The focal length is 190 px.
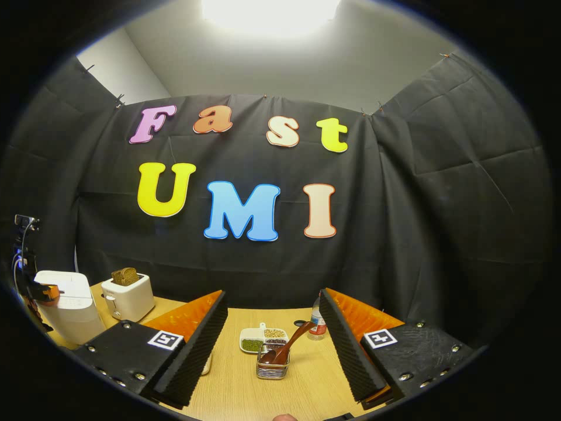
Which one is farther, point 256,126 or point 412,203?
point 256,126

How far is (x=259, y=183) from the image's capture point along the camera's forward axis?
0.985m

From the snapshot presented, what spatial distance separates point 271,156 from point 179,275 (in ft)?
2.949

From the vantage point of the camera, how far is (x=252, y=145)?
1015 mm

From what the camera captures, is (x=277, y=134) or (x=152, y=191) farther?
(x=277, y=134)

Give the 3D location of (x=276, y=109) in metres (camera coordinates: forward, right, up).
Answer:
(1.094, -0.022, 0.770)

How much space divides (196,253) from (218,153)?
0.628 m

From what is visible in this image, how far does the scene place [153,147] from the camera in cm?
89.4

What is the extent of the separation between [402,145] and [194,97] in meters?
1.397

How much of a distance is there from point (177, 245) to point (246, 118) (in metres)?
0.939

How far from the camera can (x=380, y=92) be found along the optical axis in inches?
72.73

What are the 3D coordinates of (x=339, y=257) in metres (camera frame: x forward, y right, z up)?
(0.962, 0.327, -0.290)

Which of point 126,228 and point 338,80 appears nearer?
point 126,228

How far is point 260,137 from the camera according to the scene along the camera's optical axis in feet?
3.387

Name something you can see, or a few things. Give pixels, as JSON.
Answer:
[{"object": "pale wooden worktop", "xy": [248, 386]}, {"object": "chopstick holder", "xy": [272, 369]}, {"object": "wooden spoon", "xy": [298, 333]}]

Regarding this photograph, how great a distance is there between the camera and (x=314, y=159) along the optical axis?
41.67 inches

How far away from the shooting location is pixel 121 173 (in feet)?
2.681

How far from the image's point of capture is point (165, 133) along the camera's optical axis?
0.923 meters
